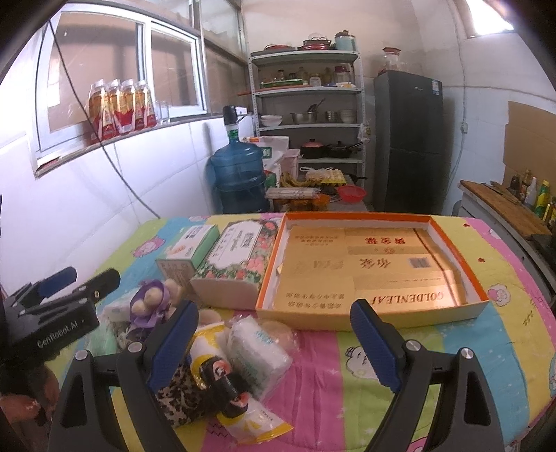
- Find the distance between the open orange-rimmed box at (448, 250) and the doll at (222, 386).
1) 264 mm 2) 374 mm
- 2)
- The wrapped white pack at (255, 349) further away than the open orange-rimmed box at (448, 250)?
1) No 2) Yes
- 1)
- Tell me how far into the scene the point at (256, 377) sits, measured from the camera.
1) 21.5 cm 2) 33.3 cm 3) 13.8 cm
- 3)
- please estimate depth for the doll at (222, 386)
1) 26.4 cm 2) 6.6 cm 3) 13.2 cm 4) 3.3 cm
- 3)
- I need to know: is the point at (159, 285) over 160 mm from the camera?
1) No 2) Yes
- 2)
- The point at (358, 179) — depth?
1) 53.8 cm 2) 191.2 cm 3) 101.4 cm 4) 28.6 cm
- 2)
